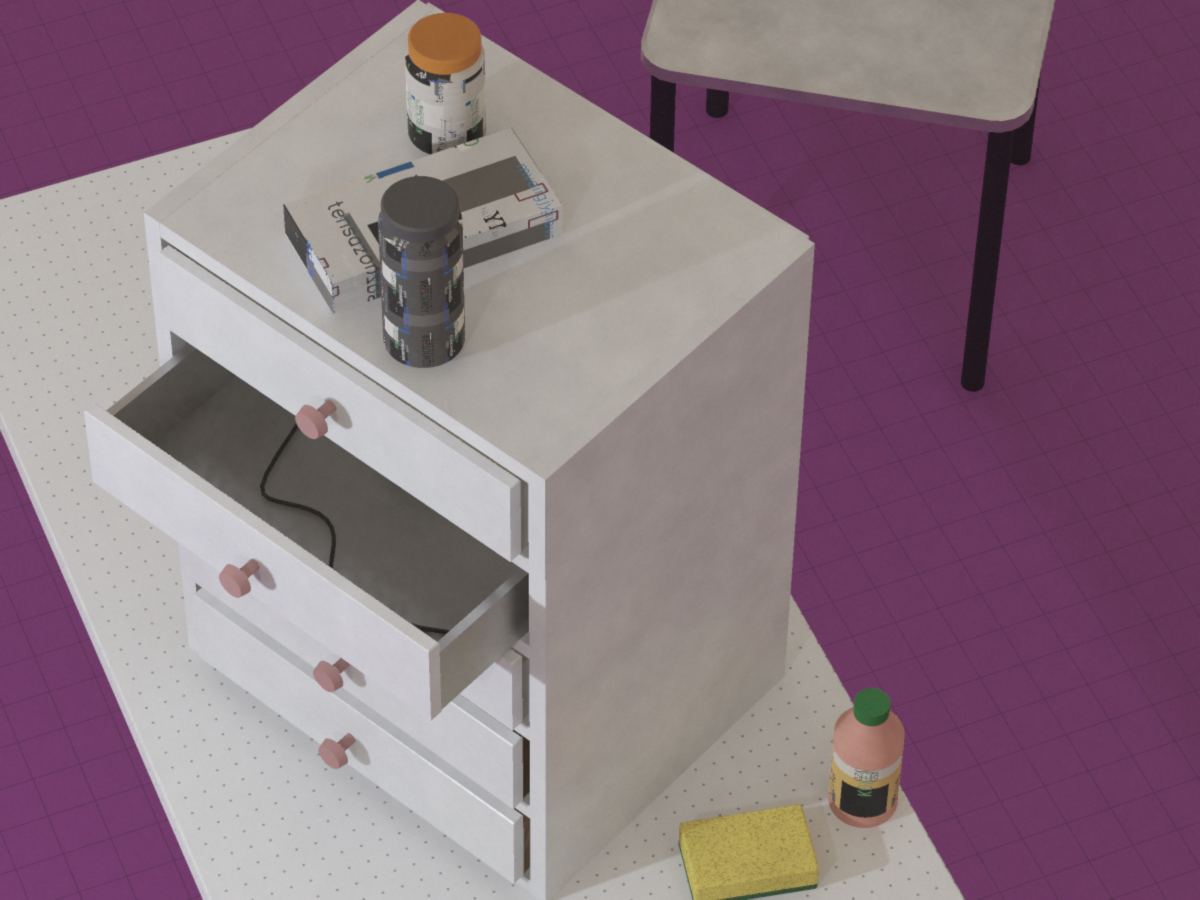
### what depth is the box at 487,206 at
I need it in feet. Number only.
10.7

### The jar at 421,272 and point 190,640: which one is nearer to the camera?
jar at 421,272

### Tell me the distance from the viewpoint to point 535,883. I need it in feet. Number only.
11.6

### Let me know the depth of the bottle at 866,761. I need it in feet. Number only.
11.6

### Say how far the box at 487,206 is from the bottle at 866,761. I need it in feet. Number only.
2.0

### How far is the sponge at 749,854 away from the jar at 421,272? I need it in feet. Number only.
2.2

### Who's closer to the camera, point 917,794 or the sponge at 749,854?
sponge at 749,854

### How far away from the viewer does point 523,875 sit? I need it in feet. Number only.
11.6

